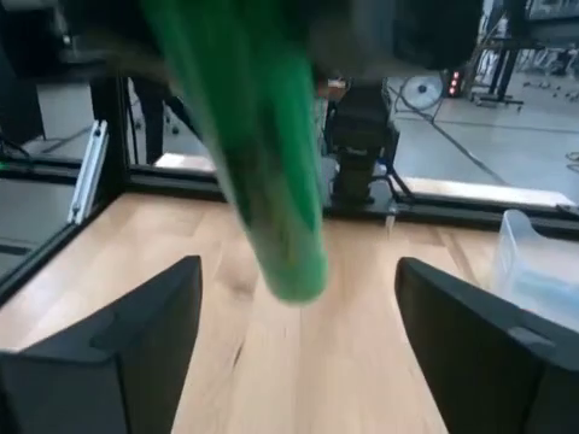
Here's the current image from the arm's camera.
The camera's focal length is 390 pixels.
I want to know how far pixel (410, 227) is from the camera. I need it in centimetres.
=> 58.2 centimetres
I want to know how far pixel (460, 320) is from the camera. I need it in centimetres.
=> 8.0 centimetres
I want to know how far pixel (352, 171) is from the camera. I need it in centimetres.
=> 58.0 centimetres
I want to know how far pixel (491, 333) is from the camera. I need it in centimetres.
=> 7.1 centimetres
